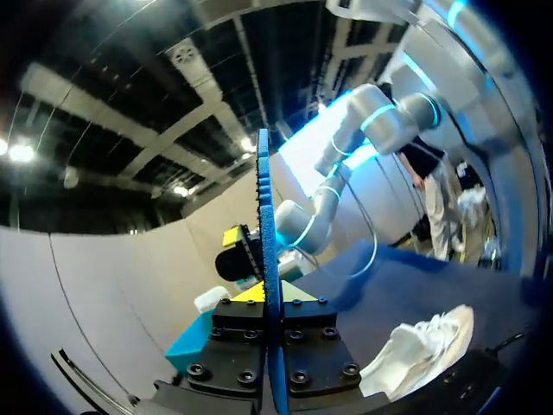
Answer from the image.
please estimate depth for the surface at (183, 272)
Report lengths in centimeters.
236.0 centimeters or so.
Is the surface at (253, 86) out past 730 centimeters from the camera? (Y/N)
N.
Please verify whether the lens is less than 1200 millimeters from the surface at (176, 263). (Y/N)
N.
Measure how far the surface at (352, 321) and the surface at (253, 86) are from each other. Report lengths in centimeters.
I'd say 506.6 centimeters.
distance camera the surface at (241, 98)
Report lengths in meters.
About 4.128 meters from the camera.
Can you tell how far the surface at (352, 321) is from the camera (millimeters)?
Around 429 millimeters.
